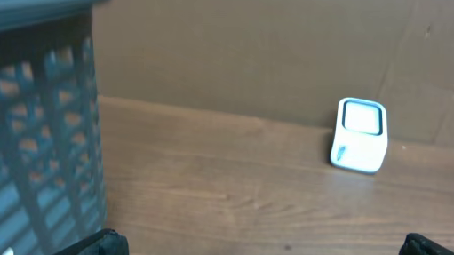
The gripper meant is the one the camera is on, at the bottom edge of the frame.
How far should the hand move laterally to line up with the grey basket at 39,170, in millimetres?
Answer:
That's 155 millimetres left.
How far does the TCP still need to travel forward to reach the level of the grey basket at 39,170, in millimetres?
Answer:
102 millimetres ahead.
